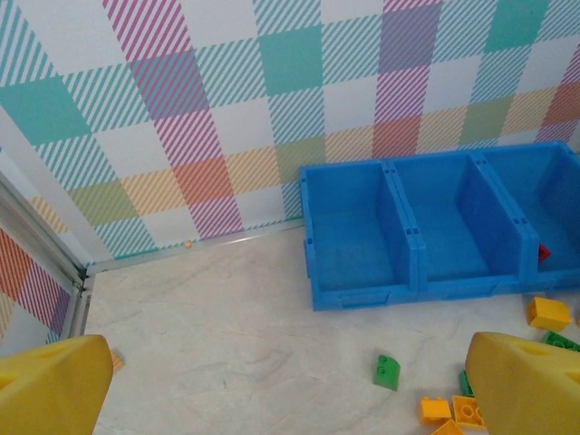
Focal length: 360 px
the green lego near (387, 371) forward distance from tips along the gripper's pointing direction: 261 mm
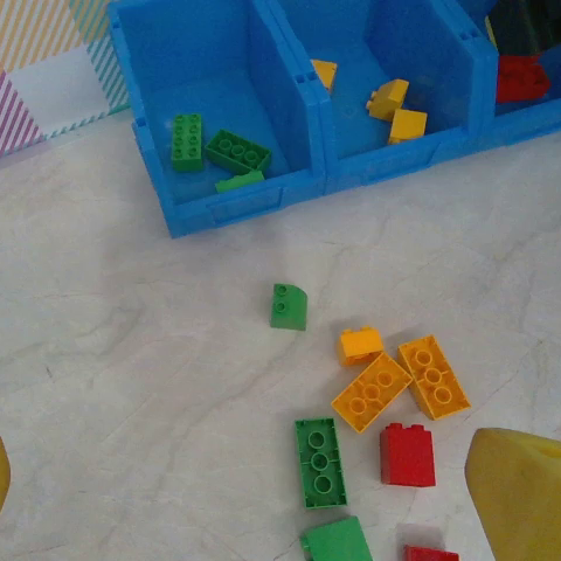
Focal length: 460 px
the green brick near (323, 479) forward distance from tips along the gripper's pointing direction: 175 mm
